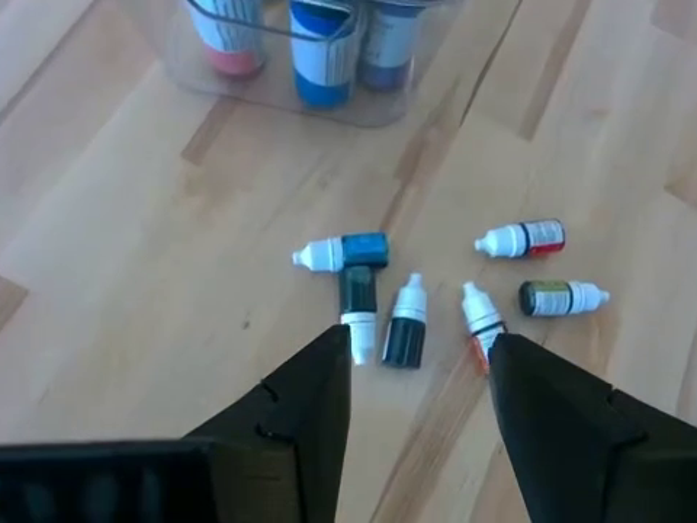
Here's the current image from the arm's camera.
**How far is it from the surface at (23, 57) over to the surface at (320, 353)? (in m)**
~0.290 m

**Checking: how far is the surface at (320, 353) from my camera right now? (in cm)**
Somewhere near 8.9 cm.

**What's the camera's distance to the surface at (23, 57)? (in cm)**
The depth is 27.7 cm.

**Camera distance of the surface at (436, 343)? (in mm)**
245 mm, roughly.

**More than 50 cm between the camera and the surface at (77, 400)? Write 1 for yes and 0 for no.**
0

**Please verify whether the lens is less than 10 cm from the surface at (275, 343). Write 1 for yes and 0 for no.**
0

